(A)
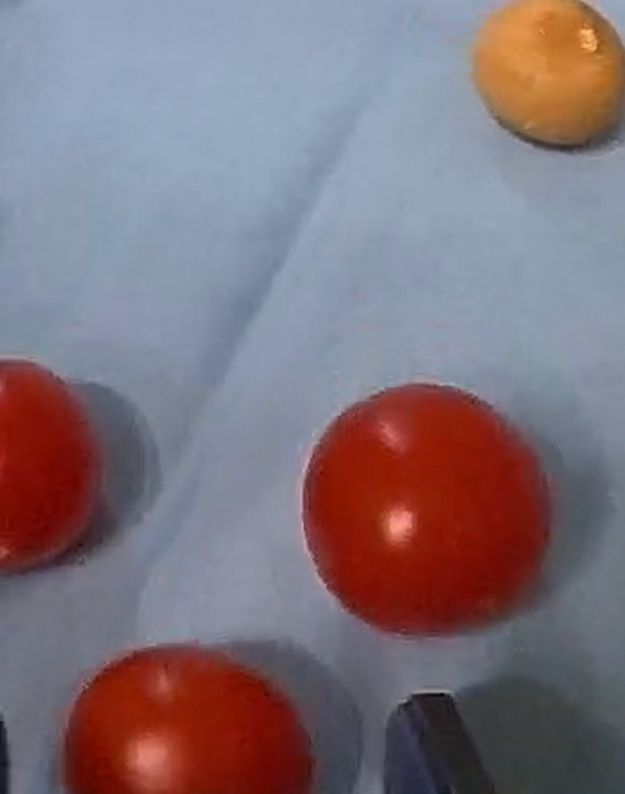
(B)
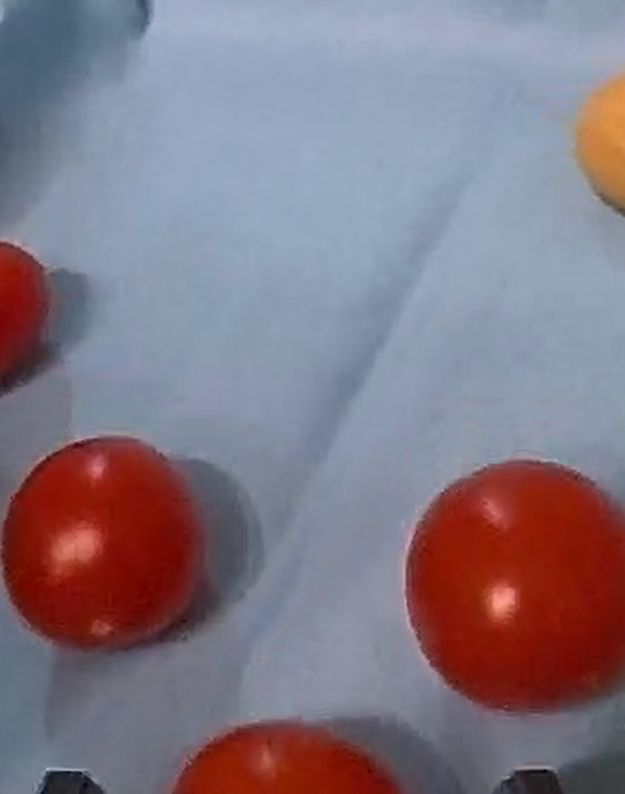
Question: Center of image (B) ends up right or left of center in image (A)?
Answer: left

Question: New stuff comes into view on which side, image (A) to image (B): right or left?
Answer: left

